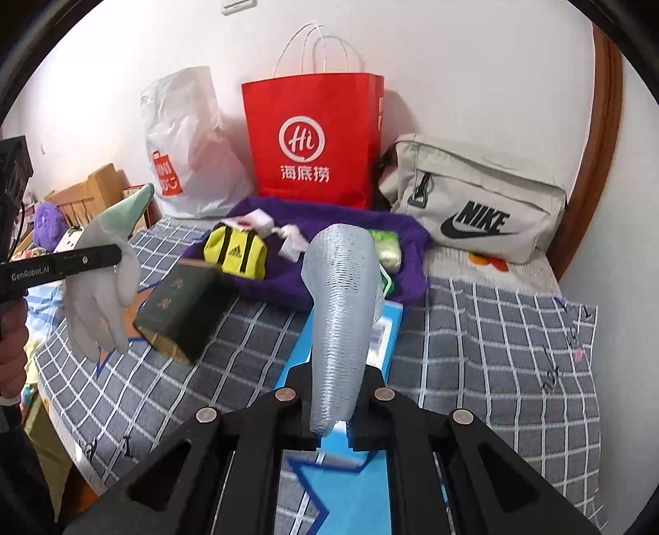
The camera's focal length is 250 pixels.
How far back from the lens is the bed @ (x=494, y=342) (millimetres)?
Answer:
277 millimeters
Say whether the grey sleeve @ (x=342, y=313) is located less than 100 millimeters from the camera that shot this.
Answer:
yes
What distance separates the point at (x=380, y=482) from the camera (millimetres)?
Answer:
172 millimeters
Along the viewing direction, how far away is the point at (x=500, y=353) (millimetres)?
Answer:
263 millimeters
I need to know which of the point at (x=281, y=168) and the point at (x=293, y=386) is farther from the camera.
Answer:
the point at (x=281, y=168)
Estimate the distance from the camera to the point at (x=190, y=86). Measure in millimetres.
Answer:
286 millimeters
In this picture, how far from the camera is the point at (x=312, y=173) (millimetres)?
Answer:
422 millimeters
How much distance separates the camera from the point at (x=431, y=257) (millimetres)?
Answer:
399 millimeters
